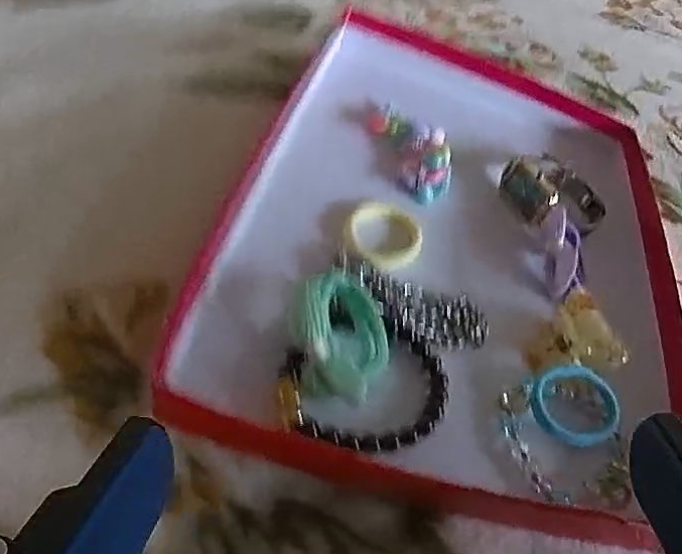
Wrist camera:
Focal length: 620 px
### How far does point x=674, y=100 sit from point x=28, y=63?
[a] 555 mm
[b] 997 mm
[a]

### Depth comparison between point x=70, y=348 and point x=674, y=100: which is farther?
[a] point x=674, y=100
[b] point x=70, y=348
[a]

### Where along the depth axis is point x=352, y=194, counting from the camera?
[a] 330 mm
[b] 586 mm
[a]

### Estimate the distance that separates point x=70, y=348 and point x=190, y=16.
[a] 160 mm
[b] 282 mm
[b]

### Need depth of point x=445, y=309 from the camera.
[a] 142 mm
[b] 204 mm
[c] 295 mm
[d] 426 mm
[c]

